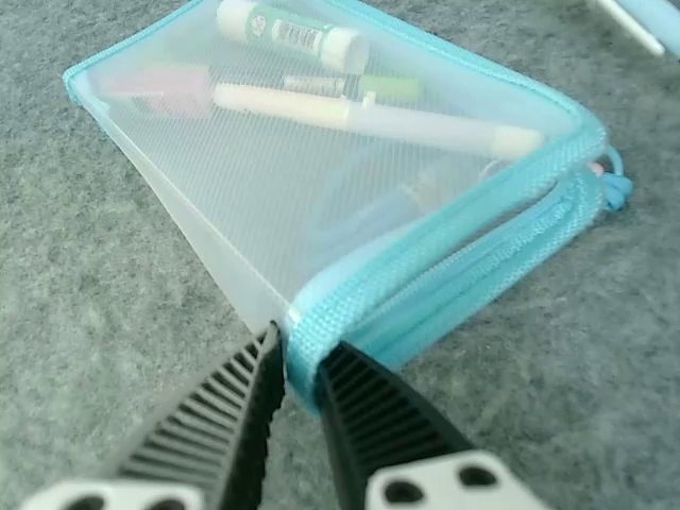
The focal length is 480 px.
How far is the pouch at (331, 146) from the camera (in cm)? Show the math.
Physical size ≈ 13.0 cm
Edge pixels: (195, 251), (458, 49)
Apparent size = √((458 - 195)² + (251 - 49)²) = 332 px
Depth = focal length × physical size / apparent size = 480 × 13.0 / 332 = 18.8 cm
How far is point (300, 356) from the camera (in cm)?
11.6
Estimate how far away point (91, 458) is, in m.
0.165
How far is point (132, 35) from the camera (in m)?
0.249
